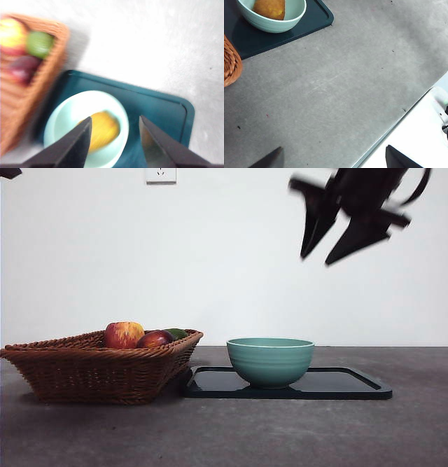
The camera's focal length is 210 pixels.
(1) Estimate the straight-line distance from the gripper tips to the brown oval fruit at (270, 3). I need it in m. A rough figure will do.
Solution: 0.33 m away.
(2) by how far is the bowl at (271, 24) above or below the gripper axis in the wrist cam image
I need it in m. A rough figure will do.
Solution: Estimate: 0.07 m up.
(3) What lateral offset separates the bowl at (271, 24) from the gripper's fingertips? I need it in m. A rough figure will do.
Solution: Should be 0.11 m to the left.
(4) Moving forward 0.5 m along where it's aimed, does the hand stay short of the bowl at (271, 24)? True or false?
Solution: false
